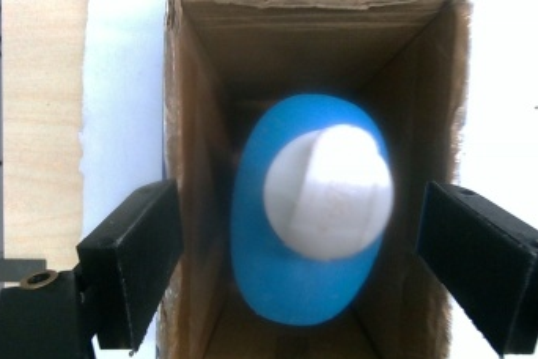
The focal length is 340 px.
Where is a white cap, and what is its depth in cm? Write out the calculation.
Location: (329, 183)
Endpoints: (300, 138), (356, 250)
Apparent size = sqrt((356 - 300)**2 + (250 - 138)**2) = 125 px
True size ~ 3.2 cm
Distance from the camera = focal length * true size / apparent size = 340 * 3.2 / 125 = 8.7 cm
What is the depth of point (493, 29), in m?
0.274
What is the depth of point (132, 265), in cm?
7.1
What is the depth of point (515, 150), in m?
0.275
